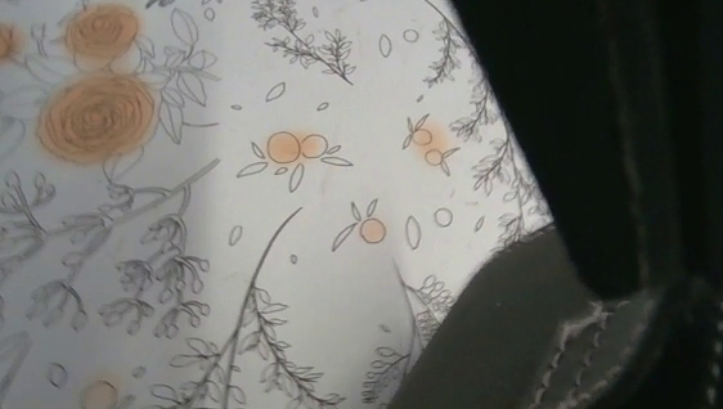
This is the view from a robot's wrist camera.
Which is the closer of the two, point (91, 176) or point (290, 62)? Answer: It's point (91, 176).
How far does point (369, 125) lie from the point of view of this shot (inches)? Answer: It's about 7.6 in away.
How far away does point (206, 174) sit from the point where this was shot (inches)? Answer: The depth is 7.1 in.
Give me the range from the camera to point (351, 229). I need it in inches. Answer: It's roughly 6.8 in from the lens.
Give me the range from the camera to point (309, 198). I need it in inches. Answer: Estimated at 7.0 in.
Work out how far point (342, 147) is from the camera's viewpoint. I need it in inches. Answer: 7.4 in from the camera.
